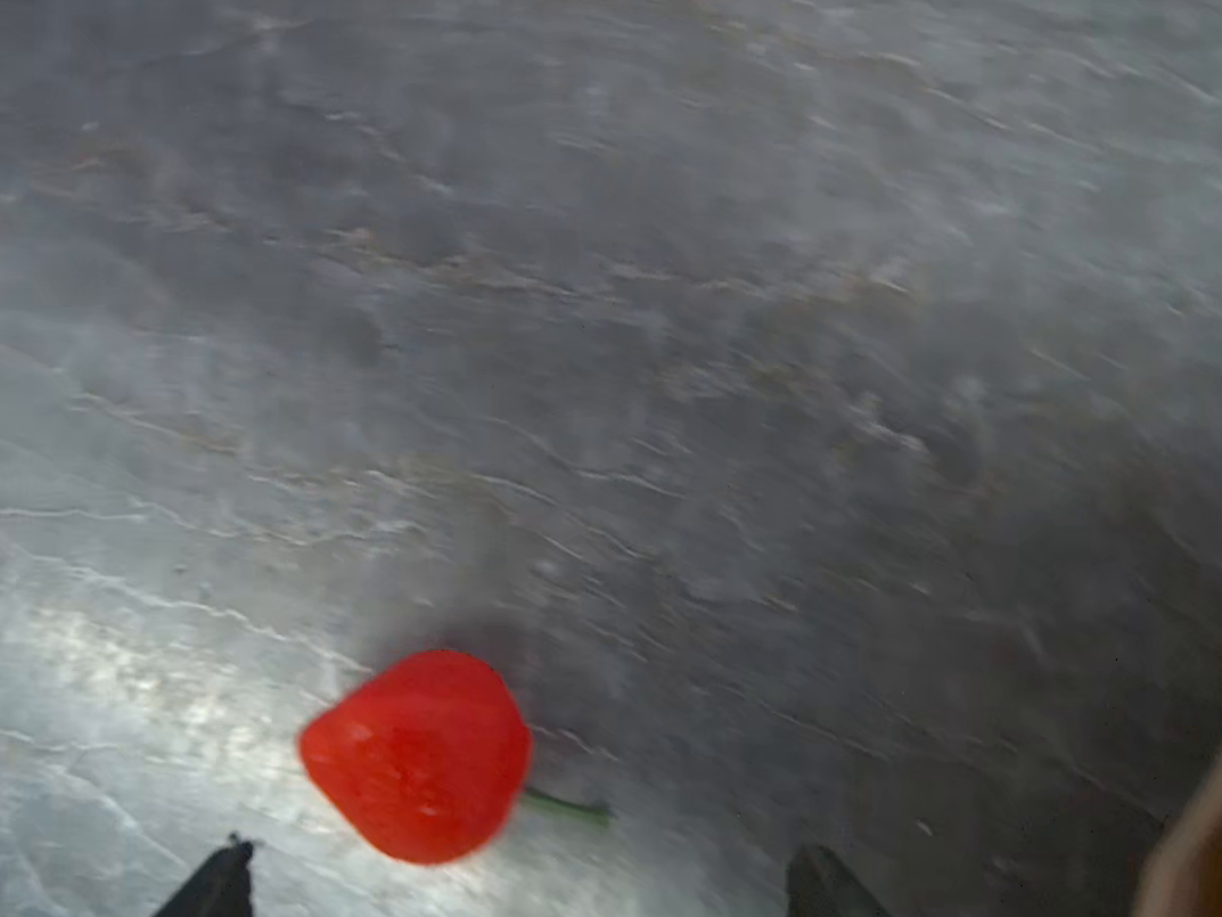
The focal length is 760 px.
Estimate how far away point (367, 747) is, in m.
0.138
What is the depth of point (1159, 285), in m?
0.185
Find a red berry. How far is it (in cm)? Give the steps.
Pixel: (420, 747)
Edges: (347, 819), (513, 700)
Apparent size = sqrt((513 - 347)^2 + (819 - 700)^2) = 204 px
Actual size ≈ 3.7 cm
Depth = focal length * actual size / apparent size = 760 * 3.7 / 204 = 13.8 cm
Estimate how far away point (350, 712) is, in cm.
14.0
